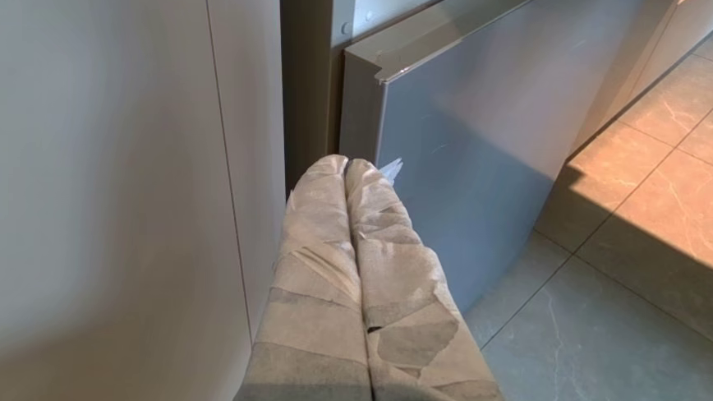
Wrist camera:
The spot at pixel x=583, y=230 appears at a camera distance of 1.41 metres.
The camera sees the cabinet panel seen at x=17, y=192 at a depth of 0.32 metres.
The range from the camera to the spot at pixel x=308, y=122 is 0.52 metres.
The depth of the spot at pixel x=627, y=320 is 1.25 metres.
